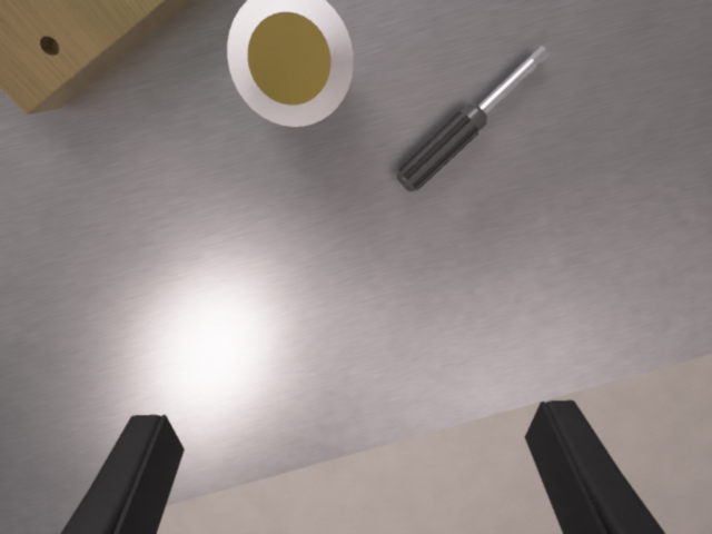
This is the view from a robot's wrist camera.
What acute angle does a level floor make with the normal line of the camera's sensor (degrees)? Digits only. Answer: 62
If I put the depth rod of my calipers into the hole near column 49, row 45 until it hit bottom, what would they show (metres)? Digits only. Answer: 0.007
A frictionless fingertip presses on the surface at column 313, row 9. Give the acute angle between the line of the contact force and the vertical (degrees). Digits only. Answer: 57
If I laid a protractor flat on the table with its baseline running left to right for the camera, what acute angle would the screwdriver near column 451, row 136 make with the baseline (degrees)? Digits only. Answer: 44
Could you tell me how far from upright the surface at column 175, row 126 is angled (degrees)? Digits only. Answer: 90
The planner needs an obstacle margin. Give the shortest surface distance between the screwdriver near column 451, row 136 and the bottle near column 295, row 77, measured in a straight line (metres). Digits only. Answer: 0.067
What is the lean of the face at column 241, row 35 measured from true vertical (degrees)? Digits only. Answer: 33
